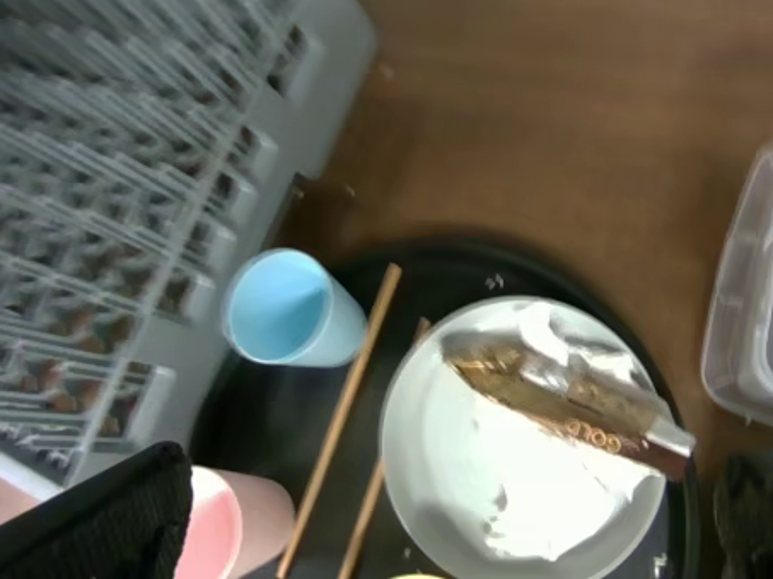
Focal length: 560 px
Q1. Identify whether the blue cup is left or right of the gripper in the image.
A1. left

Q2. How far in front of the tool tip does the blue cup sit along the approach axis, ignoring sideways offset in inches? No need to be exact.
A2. 11

